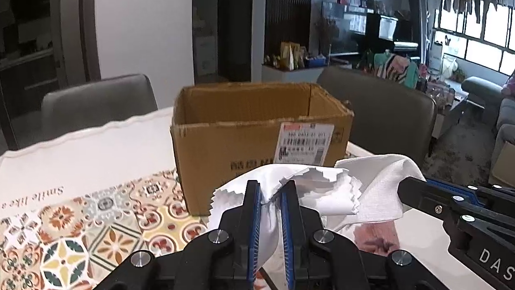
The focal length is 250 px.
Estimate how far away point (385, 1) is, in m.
3.699
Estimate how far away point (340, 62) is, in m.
3.039
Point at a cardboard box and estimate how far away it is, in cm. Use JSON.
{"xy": [226, 126], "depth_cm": 28.8}
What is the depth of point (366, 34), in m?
3.564
